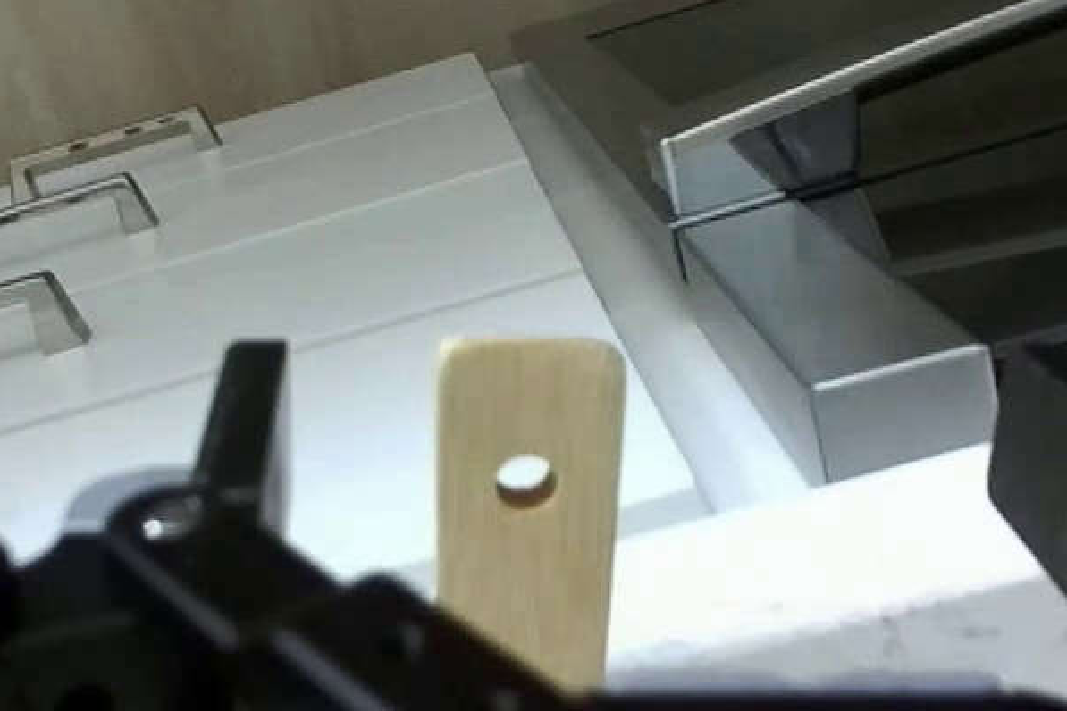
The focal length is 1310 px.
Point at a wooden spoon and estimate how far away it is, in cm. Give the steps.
Pixel: (531, 436)
Edge pixels: (435, 507), (617, 515)
Span in pixels = √((617 - 435)² + (515 - 507)²) = 182 px
Real span ≈ 2.4 cm
Distance from the camera = focal length · real span / span in pixels = 1310 · 2.4 / 182 = 17.3 cm
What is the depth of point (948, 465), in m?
0.222
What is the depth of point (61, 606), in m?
0.112
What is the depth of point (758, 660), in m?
0.195
